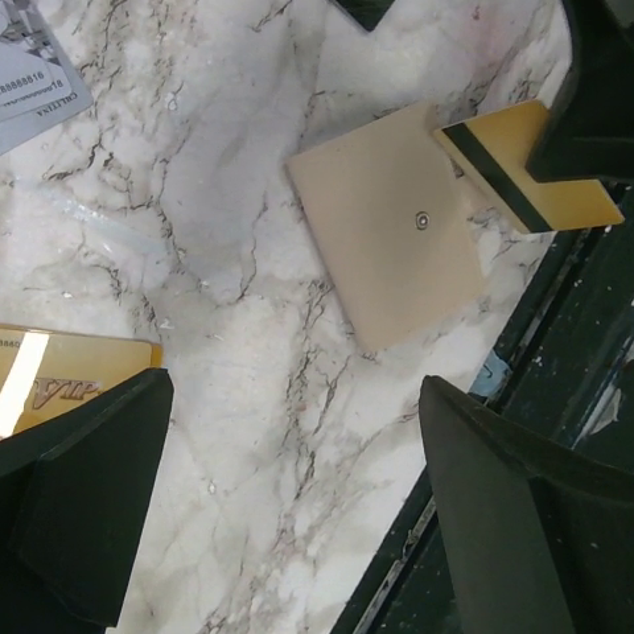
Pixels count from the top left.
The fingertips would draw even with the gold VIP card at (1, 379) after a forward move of 5.0 centimetres.
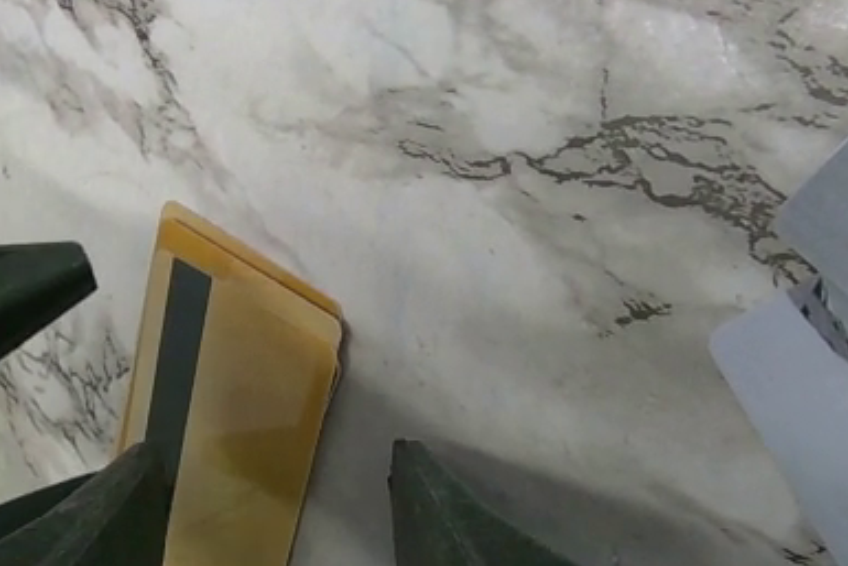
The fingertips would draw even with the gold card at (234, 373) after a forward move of 3.0 centimetres.
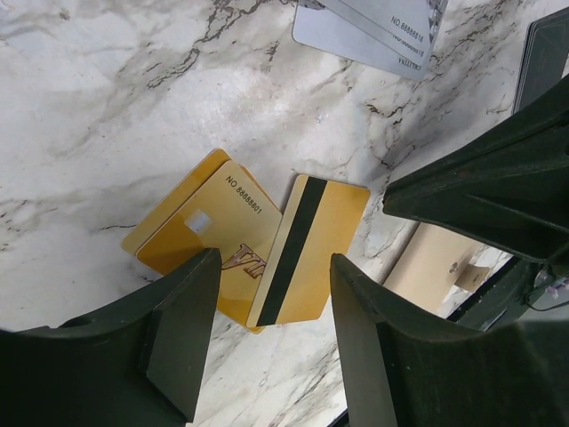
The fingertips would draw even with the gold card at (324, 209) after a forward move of 3.8 centimetres.
